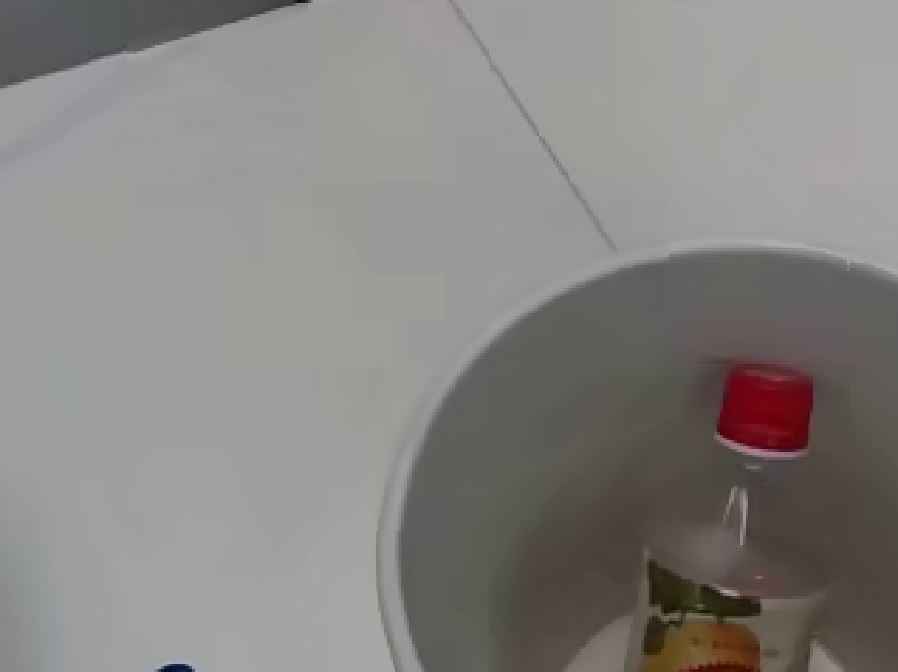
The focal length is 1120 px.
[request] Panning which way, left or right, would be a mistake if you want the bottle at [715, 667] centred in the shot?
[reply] left
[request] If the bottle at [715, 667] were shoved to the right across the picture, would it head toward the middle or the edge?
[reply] the edge
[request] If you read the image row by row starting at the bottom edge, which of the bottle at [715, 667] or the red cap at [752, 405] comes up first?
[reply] the bottle
